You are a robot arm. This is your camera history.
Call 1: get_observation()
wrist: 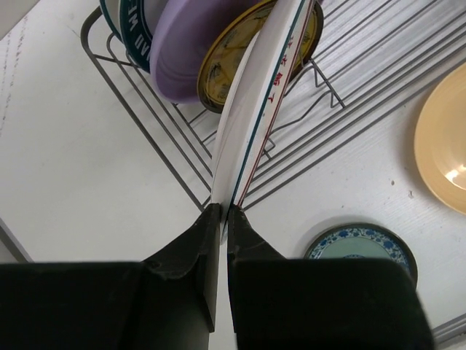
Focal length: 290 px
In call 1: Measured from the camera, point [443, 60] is 0.342 m away.
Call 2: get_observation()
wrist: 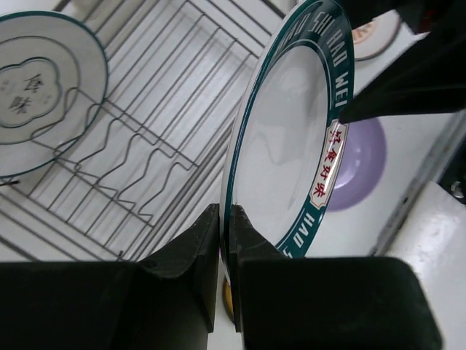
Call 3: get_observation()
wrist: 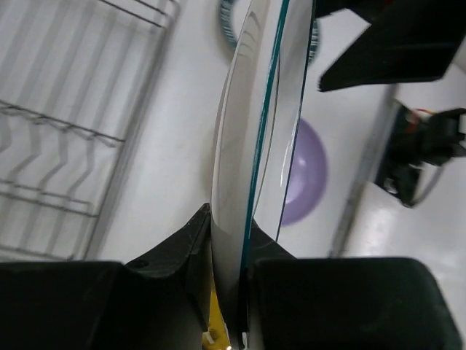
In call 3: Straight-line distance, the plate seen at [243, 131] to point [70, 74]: 0.418 m.
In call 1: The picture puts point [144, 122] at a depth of 0.404 m.
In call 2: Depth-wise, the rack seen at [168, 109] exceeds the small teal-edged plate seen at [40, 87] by 0.120 m.
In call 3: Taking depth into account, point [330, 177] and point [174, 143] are 0.302 m apart.
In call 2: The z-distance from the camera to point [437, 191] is 0.522 m.
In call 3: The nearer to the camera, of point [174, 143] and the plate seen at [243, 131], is the plate seen at [243, 131].
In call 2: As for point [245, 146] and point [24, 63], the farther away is point [24, 63].
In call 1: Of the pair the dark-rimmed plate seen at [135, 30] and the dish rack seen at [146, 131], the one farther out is the dish rack.
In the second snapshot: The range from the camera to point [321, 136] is 0.252 m.
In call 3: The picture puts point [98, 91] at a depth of 0.414 m.
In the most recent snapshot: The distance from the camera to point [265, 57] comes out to 0.088 m.
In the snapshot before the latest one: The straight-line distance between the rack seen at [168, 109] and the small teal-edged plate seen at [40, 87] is 0.167 m.
